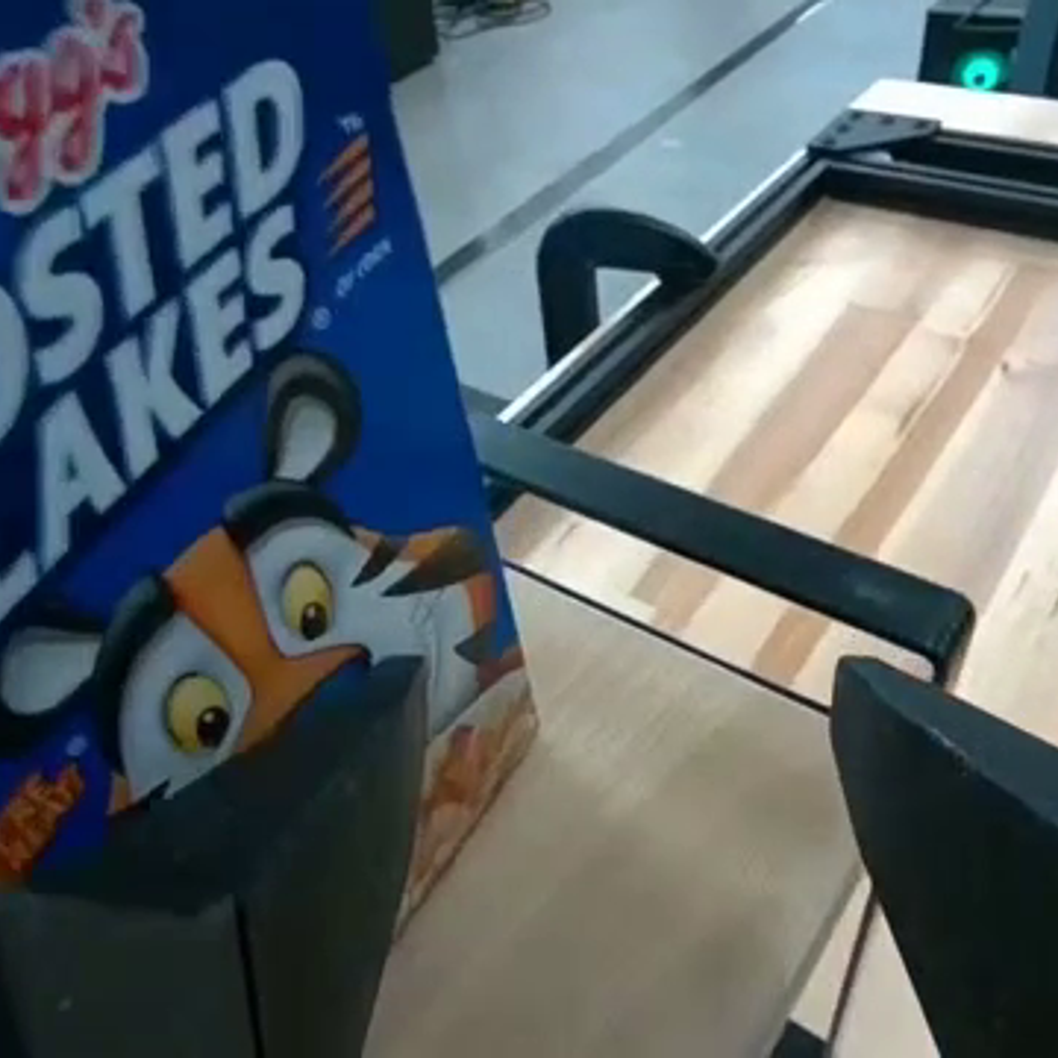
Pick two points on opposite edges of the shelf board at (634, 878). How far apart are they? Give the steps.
True size ≈ 5.0 cm
Edges: (480, 827), (826, 941)
Size in the image = √((826 - 480)² + (941 - 827)²) = 364 px
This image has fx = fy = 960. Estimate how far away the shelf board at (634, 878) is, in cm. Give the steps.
Distance = focal length · true size / size in the image = 960 · 5.0 / 364 = 13.2 cm
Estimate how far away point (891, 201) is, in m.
0.554
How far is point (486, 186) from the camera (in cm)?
272.2
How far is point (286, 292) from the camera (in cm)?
7.9
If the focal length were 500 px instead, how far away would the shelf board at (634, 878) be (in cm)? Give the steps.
Distance = focal length · true size / size in the image = 500 · 5.0 / 364 = 6.9 cm
